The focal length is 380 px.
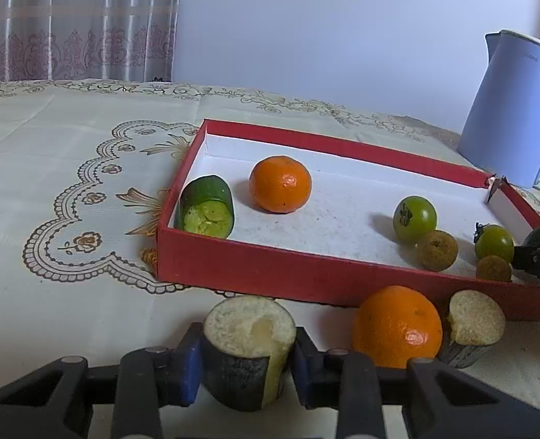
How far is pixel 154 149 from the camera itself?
13.80 inches

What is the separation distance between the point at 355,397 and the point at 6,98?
0.58 metres

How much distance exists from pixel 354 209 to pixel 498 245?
4.77 inches

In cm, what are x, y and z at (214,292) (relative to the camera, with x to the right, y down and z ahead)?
(-2.9, 3.8, 19.9)

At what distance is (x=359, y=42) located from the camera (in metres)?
1.07

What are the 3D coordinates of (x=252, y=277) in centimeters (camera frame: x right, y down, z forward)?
(-0.9, 3.0, 19.4)

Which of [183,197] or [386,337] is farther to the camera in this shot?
[183,197]

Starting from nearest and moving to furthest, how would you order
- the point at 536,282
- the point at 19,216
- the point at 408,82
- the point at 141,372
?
the point at 141,372 < the point at 19,216 < the point at 536,282 < the point at 408,82

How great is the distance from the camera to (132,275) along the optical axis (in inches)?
7.75

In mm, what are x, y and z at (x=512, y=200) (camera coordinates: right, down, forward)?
(253, -23, 343)

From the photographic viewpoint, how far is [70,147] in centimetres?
32.8

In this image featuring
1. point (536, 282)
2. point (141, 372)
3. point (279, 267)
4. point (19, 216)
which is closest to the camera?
point (141, 372)

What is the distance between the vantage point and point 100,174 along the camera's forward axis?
0.953 feet

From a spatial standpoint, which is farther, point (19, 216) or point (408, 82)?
point (408, 82)

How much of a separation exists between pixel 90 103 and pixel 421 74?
3.177 feet

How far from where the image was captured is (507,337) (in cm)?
20.6

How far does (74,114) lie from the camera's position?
408mm

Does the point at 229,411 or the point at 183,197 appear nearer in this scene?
the point at 229,411

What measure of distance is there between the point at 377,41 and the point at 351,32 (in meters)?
0.08

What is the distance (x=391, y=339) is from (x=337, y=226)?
0.13m

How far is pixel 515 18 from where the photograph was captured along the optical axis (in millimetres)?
847

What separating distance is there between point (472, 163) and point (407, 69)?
25.41 inches

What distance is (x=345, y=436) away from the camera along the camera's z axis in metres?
0.06
